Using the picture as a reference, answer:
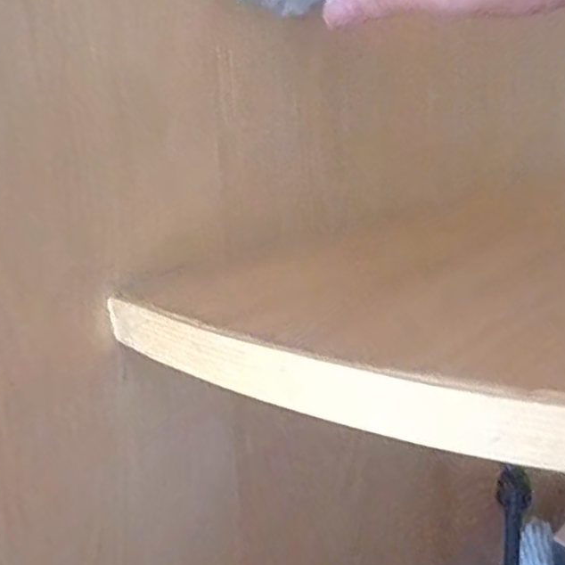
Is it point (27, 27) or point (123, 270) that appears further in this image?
point (123, 270)

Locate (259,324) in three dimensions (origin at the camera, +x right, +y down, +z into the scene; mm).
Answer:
(-11, 21, 324)

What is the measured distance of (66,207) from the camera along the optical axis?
27.1 centimetres

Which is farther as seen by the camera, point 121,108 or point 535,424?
point 121,108

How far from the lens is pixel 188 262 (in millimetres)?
302

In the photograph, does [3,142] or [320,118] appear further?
[320,118]

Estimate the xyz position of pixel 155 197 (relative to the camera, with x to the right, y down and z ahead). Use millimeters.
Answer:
(-59, -41, 292)

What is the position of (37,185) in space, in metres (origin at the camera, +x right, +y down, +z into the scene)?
(-0.101, -0.041, 0.264)

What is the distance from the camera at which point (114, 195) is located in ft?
0.928

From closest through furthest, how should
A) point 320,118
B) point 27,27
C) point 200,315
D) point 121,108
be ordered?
point 27,27 < point 121,108 < point 200,315 < point 320,118

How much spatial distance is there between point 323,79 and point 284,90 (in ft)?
0.102

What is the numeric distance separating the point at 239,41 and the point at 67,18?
0.078 metres

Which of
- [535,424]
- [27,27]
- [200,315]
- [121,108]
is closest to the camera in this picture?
[535,424]

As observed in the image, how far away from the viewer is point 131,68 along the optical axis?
0.898ft

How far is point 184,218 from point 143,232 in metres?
0.020

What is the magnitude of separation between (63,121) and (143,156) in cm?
3.7

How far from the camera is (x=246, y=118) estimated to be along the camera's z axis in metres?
0.304

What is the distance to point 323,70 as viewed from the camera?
0.333 m

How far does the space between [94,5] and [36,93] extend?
0.148ft

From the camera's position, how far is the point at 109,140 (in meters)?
0.278

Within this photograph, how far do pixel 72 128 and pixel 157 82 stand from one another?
4.3cm

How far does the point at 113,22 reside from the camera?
0.866 ft

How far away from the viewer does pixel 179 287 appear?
30.1 cm
